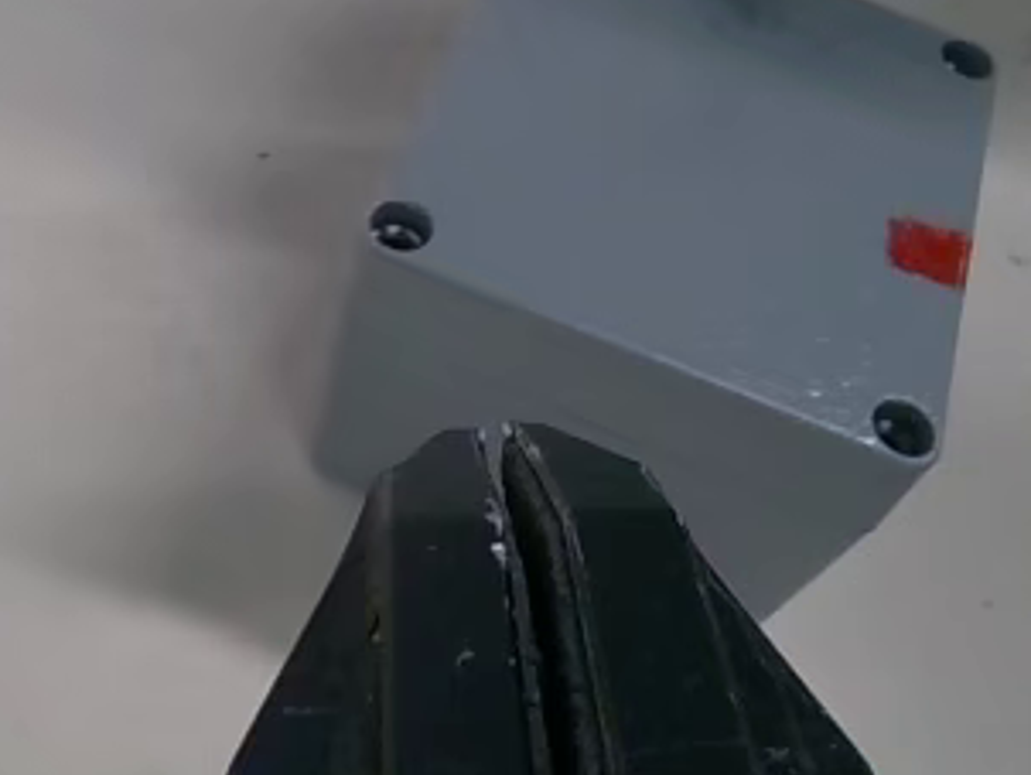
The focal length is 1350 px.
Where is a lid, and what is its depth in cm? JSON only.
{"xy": [725, 172], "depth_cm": 16.6}
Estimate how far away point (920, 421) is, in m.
0.150
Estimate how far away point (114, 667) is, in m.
0.177
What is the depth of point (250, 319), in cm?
21.1
